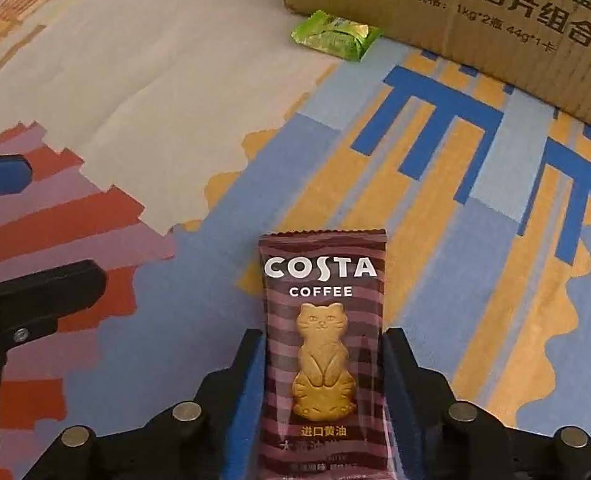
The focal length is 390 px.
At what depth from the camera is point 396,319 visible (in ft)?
0.423

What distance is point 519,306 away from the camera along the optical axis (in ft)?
0.410

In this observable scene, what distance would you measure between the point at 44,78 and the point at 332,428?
285 millimetres

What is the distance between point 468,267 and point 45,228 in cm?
19.1

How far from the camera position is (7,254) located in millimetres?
158

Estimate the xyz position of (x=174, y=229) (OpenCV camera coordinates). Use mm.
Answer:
(-50, -4, 153)

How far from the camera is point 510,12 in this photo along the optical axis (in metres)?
0.132

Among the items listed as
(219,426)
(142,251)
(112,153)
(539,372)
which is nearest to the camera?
(219,426)

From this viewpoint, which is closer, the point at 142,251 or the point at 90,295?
the point at 90,295

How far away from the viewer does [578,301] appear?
122mm

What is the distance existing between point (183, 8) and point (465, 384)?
27.8 cm

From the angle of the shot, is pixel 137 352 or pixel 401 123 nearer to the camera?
pixel 137 352

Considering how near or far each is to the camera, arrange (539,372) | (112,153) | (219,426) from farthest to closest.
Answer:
1. (112,153)
2. (539,372)
3. (219,426)

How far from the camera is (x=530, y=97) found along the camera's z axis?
167 mm

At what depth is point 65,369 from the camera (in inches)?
5.20

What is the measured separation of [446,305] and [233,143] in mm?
113

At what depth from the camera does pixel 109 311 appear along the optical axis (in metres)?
0.141

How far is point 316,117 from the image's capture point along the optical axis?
0.171m

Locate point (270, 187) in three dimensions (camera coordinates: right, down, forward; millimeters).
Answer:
(-10, -21, 157)

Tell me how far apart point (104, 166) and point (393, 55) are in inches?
6.32

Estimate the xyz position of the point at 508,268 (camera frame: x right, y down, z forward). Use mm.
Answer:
(81, 11, 132)

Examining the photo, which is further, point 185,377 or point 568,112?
point 568,112

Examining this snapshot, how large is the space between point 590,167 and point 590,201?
0.021m
